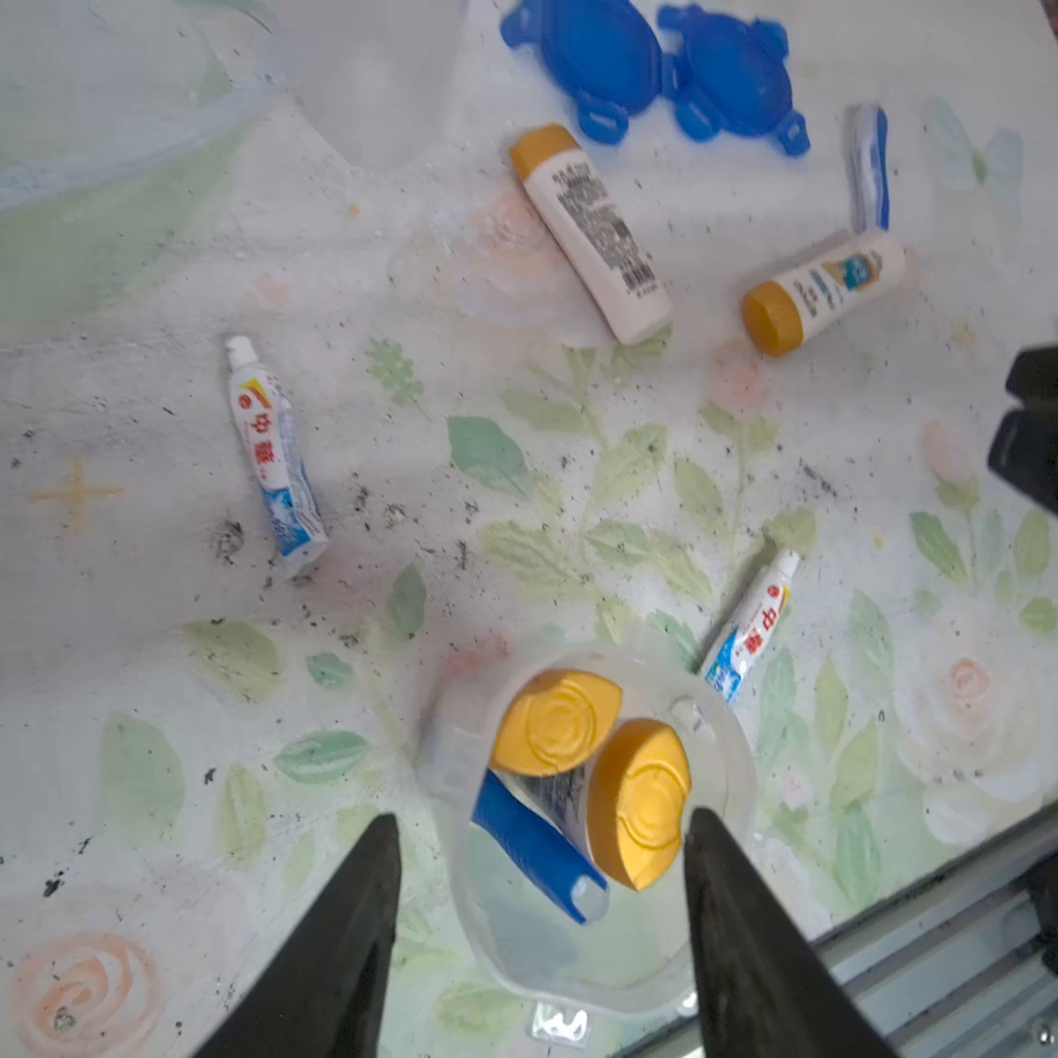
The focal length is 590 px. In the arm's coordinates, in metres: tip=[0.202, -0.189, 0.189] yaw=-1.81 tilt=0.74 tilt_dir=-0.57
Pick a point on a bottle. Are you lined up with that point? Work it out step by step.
Bottle: pixel (553, 167)
Spot straight below the gripper: (435, 726)
Offset right in the picture ≈ 0.051 m
Offset up in the picture ≈ 0.269 m
Picture right, in the arm's axes = (cos(yaw), sin(yaw)) = (cos(-1.81), sin(-1.81)) = (-0.237, -0.972)
Picture up, in the arm's axes = (-sin(yaw), cos(yaw)) = (0.972, -0.237)
Move = offset right * picture right + offset up * picture up = 0.051 * (-0.237, -0.972) + 0.269 * (0.972, -0.237) = (0.249, -0.113) m
Target = tip + move = (0.202, -0.189) + (0.249, -0.113) = (0.451, -0.302) m
Length of the move = sqrt(0.249^2 + (-0.113)^2) = 0.273 m
Lined up (within 0.02 m)? 0.273 >= 0.02, so no
